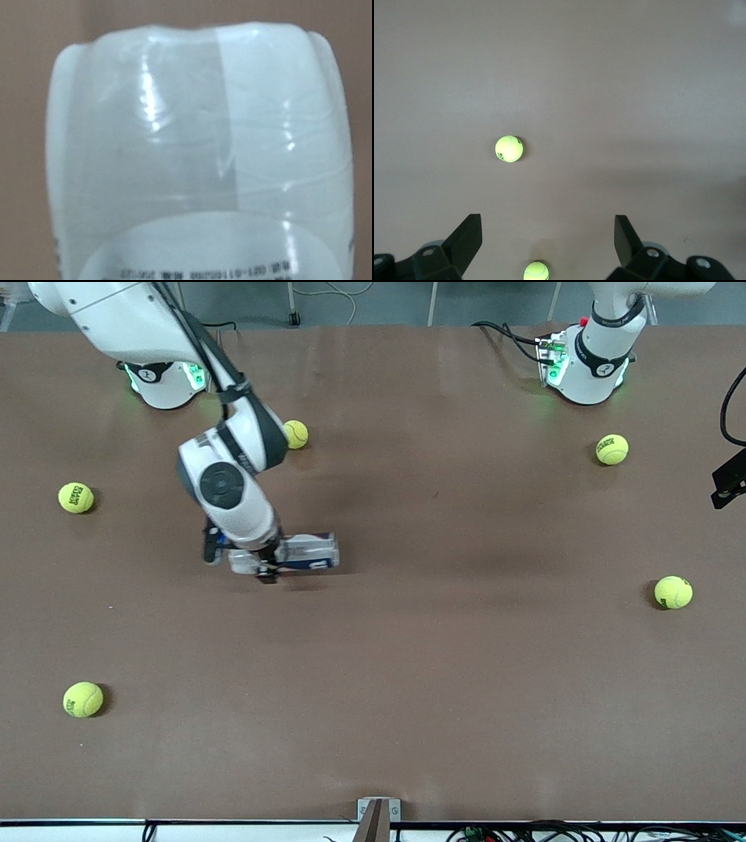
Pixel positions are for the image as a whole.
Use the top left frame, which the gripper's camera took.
Looking at this photo, what's the depth of the can at column 206, row 193? Say it as you would aloud. Nine centimetres
Looking at this photo, what's the depth of point column 30, row 222? Say it as you would aloud. Twenty-two centimetres
Looking at this photo, what's the depth of point column 11, row 0? Say it as you would aloud. Twenty centimetres
Looking at this photo, what's the depth of point column 130, row 16? Say it as you would aloud. Twenty centimetres
Looking at this photo, what's the depth of point column 114, row 85? Say it as you would aloud. Ten centimetres
Looking at this photo, what's the depth of point column 305, row 96? Say it as you would aloud. Ten centimetres
